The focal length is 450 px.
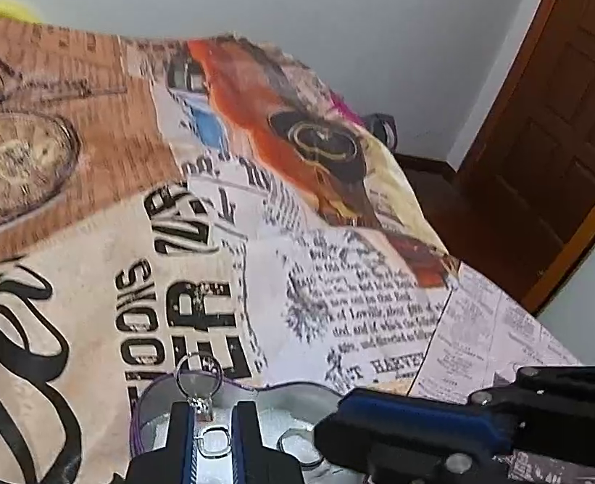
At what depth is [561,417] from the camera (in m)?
0.114

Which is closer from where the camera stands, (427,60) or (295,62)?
(295,62)

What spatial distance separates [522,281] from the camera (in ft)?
5.859

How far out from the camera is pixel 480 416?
120mm

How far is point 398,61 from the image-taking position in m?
1.734

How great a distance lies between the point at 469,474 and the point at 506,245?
212.9 centimetres

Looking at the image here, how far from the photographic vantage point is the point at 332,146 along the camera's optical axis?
26.13 inches

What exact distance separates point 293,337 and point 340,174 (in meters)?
0.420

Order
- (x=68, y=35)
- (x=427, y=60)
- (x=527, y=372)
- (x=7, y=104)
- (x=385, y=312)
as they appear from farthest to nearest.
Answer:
(x=427, y=60) > (x=68, y=35) > (x=7, y=104) > (x=385, y=312) > (x=527, y=372)

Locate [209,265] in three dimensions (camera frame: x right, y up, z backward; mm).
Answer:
(-52, -14, -261)

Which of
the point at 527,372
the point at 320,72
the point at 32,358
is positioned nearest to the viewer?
the point at 527,372

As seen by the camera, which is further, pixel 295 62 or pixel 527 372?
pixel 295 62

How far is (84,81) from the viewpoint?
1.530 feet

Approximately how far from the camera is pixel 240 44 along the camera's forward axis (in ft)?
2.374

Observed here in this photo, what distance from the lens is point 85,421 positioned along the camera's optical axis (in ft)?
0.572

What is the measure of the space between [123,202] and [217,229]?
9.1 centimetres

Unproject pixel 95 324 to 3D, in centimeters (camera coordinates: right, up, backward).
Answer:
(-10.8, -4.3, -21.8)

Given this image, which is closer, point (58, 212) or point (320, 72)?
point (58, 212)

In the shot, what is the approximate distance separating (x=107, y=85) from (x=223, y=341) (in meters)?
0.389

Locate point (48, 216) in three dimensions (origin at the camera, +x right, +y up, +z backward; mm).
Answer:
(-222, 29, -359)

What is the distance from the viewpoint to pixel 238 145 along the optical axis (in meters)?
0.558

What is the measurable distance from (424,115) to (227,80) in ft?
5.136

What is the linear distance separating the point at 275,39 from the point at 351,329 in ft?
4.566
